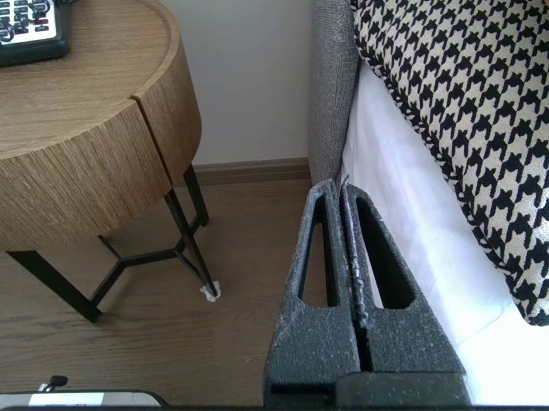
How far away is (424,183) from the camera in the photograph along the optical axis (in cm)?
27.6

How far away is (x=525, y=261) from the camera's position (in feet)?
0.557

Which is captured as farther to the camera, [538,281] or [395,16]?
[395,16]

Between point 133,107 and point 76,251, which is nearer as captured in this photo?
point 133,107

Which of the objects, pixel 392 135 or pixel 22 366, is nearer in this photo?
pixel 392 135

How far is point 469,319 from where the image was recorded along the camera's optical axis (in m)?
0.226

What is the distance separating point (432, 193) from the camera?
0.881ft

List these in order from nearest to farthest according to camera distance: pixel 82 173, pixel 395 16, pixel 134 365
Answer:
pixel 395 16
pixel 82 173
pixel 134 365

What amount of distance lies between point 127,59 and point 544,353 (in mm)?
485

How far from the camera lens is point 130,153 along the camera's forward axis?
1.329ft

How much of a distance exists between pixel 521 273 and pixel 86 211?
1.338ft

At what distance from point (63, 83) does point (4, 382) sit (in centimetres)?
69.2

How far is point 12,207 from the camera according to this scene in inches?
14.82

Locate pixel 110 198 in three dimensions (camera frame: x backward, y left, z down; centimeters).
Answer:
(-42.1, 18.1, -0.8)

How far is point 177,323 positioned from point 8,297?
0.405m

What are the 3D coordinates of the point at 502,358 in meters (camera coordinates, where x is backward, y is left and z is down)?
(-0.218, -0.144, 0.097)

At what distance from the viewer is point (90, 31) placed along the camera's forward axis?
0.480 meters

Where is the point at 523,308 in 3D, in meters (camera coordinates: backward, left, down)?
(-0.180, -0.129, 0.054)

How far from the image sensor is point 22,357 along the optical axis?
80.9cm

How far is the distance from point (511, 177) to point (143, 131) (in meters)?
0.352

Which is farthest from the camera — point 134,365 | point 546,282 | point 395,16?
point 134,365

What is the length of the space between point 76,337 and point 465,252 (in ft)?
2.759

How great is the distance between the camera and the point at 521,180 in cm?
17.3
